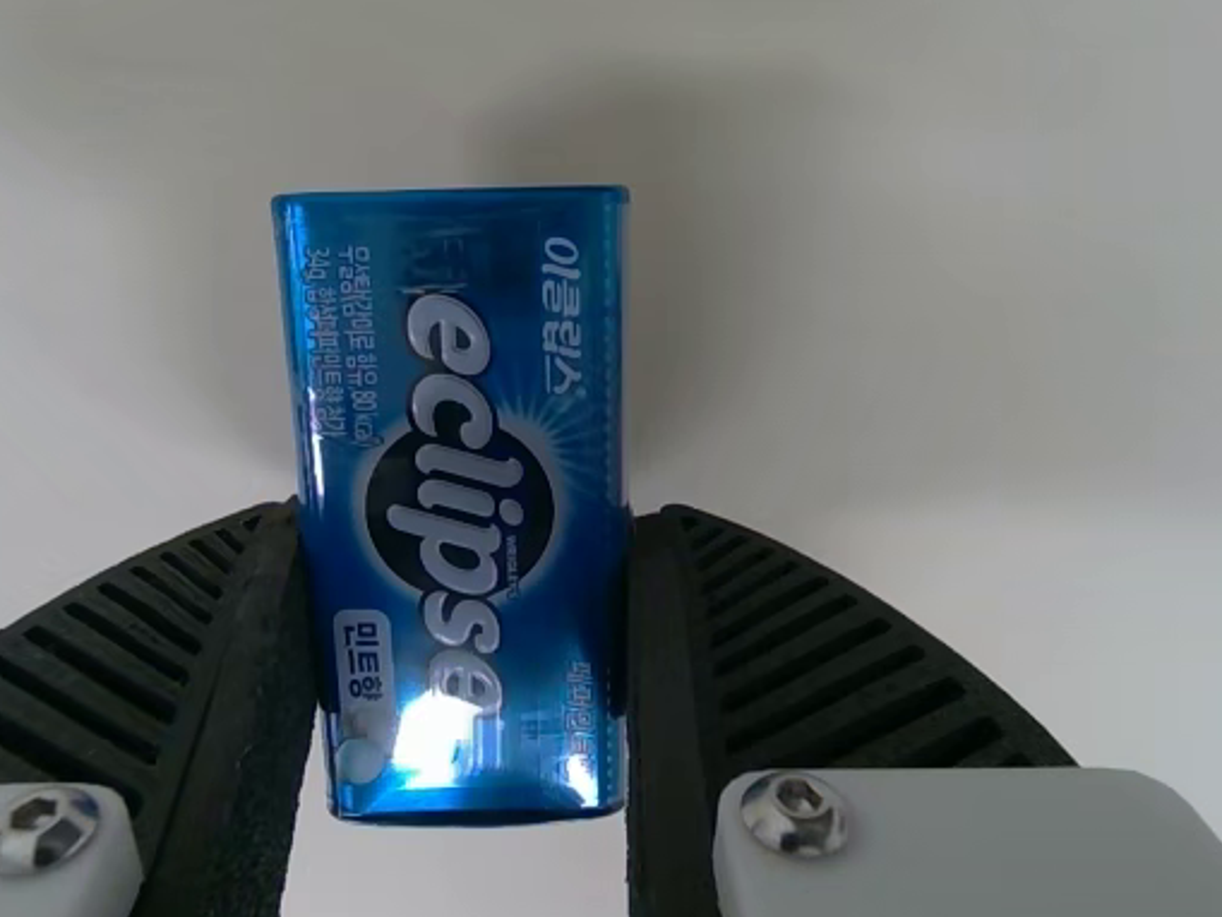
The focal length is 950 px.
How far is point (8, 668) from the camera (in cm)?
8.3
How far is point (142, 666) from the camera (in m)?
0.086
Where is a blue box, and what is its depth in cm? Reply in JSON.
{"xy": [452, 315], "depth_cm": 9.8}
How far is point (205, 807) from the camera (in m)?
0.072
